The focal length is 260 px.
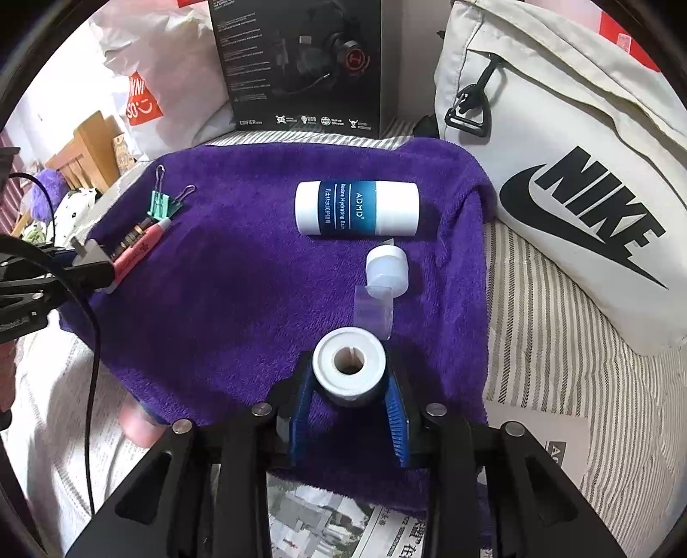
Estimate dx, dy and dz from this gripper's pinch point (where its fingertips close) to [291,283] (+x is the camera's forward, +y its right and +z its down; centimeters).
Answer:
(2.8, -3.6, -4.2)

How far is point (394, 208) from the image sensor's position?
0.148 meters

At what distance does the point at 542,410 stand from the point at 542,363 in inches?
1.17

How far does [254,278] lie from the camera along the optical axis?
161 millimetres

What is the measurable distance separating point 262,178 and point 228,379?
171mm

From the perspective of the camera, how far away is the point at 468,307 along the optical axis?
0.113m

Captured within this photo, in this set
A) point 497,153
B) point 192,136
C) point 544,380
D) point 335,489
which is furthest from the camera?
point 192,136

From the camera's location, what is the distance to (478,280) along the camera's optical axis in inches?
4.58

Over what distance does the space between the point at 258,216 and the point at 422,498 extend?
21.1 cm

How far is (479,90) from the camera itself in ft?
0.404

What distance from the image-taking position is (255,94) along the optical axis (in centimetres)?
25.0

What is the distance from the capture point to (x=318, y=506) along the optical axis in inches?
3.75

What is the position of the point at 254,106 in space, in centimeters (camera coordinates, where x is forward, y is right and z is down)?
(26.7, -12.3, -24.2)

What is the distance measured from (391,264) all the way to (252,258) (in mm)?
94

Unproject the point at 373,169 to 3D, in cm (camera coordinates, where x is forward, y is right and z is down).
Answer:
(18.5, 1.9, -9.3)

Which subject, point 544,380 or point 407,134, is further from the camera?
point 407,134

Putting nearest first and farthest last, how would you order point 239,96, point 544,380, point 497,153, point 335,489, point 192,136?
point 335,489 < point 544,380 < point 497,153 < point 239,96 < point 192,136

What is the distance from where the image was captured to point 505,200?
160mm

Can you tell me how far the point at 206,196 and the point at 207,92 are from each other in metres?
0.188

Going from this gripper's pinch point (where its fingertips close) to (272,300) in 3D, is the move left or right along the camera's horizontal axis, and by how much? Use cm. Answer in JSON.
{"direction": "left", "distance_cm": 4.6}

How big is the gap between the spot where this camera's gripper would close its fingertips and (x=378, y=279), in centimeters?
4.6

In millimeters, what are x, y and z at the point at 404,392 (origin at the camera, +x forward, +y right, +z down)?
(87, 19, 35)

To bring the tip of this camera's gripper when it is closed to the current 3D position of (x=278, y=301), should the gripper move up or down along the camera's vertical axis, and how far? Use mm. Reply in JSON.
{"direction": "up", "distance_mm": 31}

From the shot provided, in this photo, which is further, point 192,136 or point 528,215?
point 192,136

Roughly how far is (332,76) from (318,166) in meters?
0.129

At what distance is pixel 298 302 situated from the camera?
150mm
